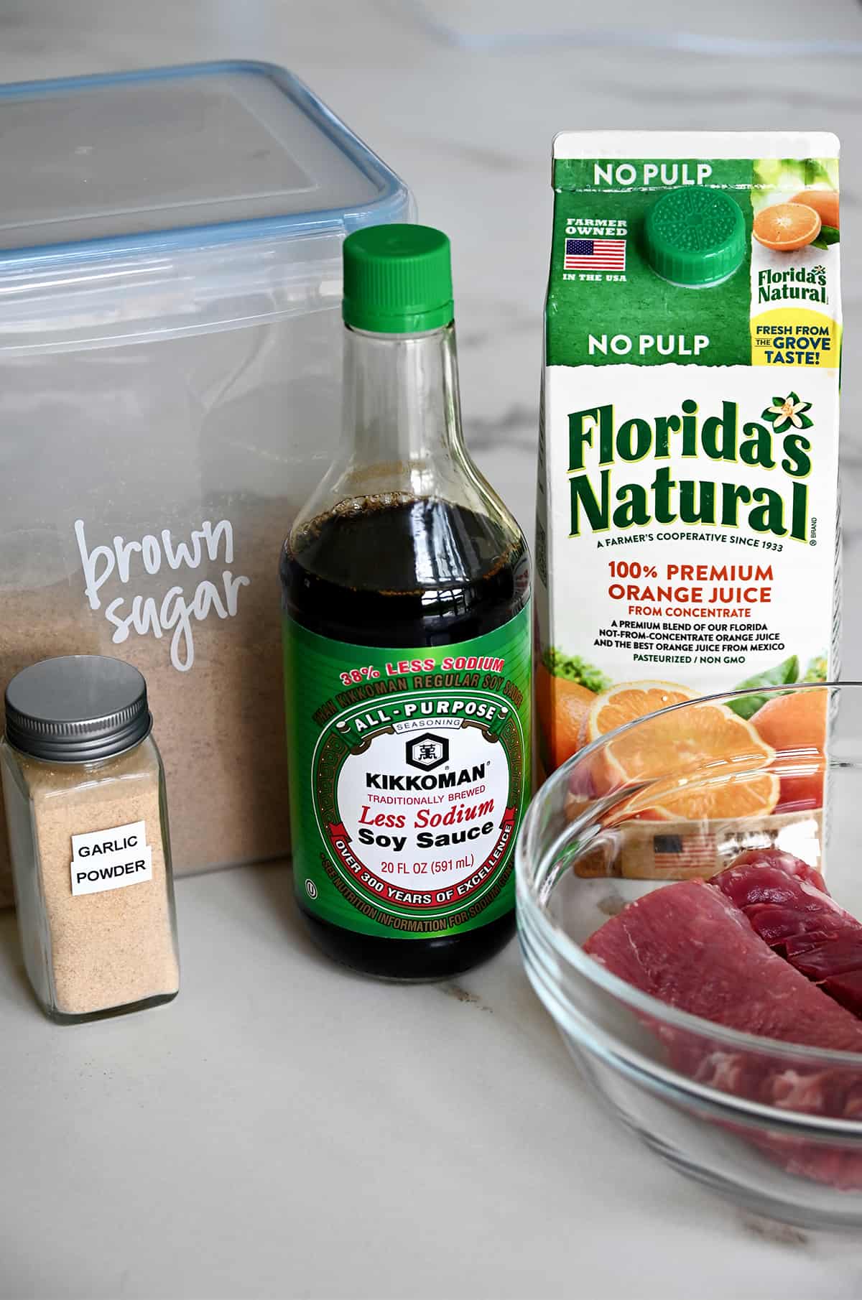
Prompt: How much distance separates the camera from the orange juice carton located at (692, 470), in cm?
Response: About 75.5 centimetres.

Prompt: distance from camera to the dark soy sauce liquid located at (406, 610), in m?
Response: About 0.709 metres.

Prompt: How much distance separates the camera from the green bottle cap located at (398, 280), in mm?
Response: About 678 millimetres.

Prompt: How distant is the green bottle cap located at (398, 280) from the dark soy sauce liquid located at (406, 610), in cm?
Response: About 9.7 centimetres.

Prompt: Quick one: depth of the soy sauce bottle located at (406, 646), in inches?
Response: About 27.9 inches.

